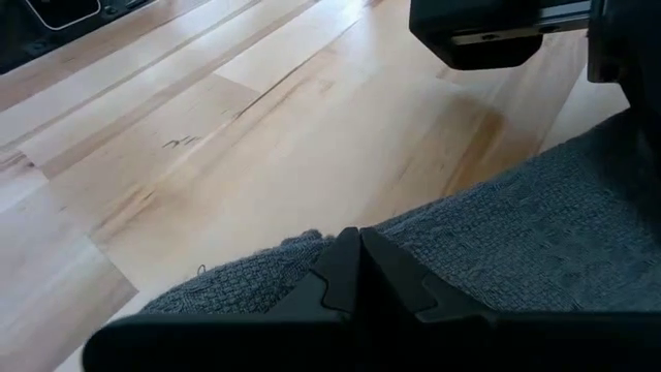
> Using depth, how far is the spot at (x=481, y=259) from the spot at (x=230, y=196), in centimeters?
roughly 10 centimeters
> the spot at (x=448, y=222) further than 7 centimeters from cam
yes
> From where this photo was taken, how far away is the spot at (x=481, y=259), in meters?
roughly 0.11 meters
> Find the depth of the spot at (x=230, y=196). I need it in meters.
roughly 0.14 meters
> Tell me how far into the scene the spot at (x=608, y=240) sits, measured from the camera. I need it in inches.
roughly 4 inches
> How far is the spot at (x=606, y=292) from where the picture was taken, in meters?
roughly 0.10 meters
